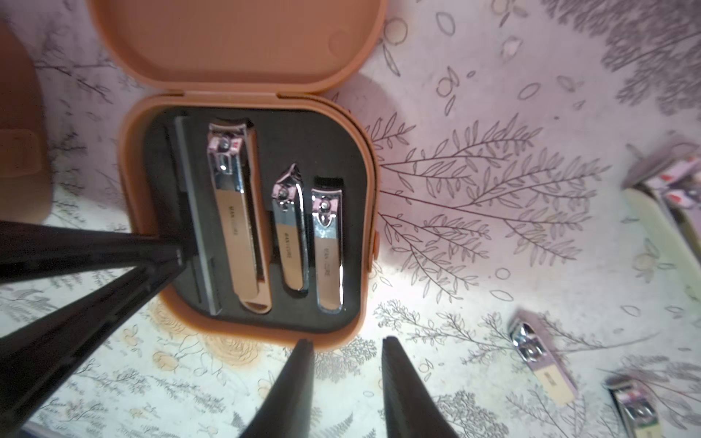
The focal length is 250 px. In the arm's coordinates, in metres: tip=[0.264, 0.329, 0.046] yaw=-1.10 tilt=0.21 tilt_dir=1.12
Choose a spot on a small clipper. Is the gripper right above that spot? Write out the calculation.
Small clipper: pixel (288, 201)
Where the gripper would land: (354, 317)
Error right in the picture ≈ -0.026 m
Error up in the picture ≈ 0.052 m
Picture right, in the arm's axes = (cos(yaw), sin(yaw)) = (cos(-1.10), sin(-1.10)) = (0.454, -0.891)
Picture up, in the arm's axes = (-sin(yaw), cos(yaw)) = (0.891, 0.454)
Move = error right · picture right + error up · picture up = -0.026 · (0.454, -0.891) + 0.052 · (0.891, 0.454) = (0.035, 0.047) m
Goal = tip + move = (0.264, 0.329) + (0.035, 0.047) = (0.299, 0.376) m
Distance to move = √(0.035² + 0.047²) = 0.059 m
Lined up (within 0.02 m)? 0.059 ≥ 0.02, so no
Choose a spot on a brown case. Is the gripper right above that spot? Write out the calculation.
Brown case: pixel (259, 53)
Where the gripper would land: (354, 317)
Error right in the picture ≈ -0.037 m
Error up in the picture ≈ 0.103 m
Picture right, in the arm's axes = (cos(yaw), sin(yaw)) = (cos(-1.10), sin(-1.10)) = (0.454, -0.891)
Picture up, in the arm's axes = (-sin(yaw), cos(yaw)) = (0.891, 0.454)
Move = error right · picture right + error up · picture up = -0.037 · (0.454, -0.891) + 0.103 · (0.891, 0.454) = (0.075, 0.080) m
Goal = tip + move = (0.264, 0.329) + (0.075, 0.080) = (0.339, 0.409) m
Distance to move = √(0.075² + 0.080²) = 0.110 m
Lined up (within 0.02 m)? 0.110 ≥ 0.02, so no
